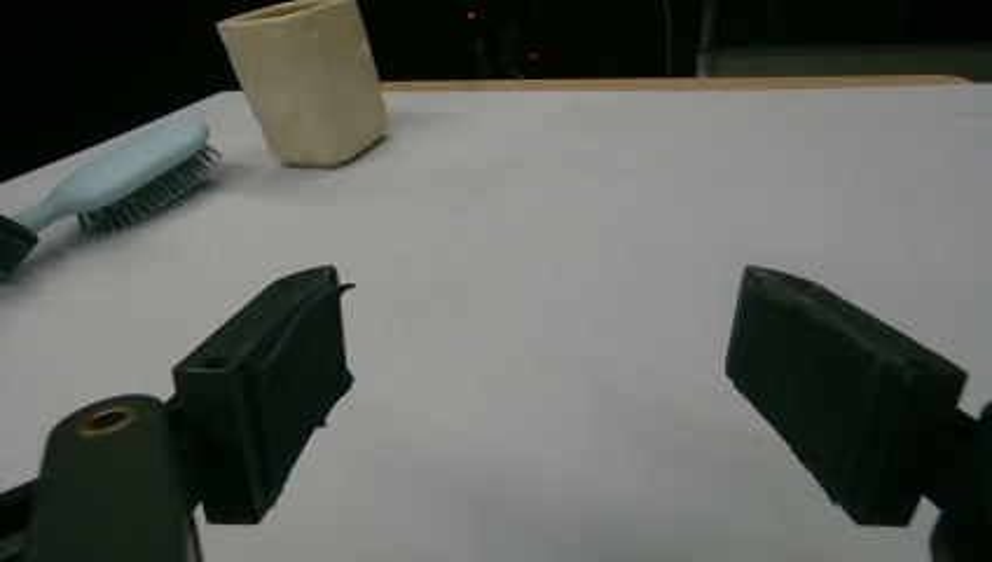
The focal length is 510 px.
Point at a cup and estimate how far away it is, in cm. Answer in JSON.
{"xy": [293, 40], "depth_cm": 33.5}
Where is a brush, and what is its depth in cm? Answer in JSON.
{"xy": [150, 172], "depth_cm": 36.2}
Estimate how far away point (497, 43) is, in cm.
188.1
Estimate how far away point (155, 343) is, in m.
0.247
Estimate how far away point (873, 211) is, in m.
0.241
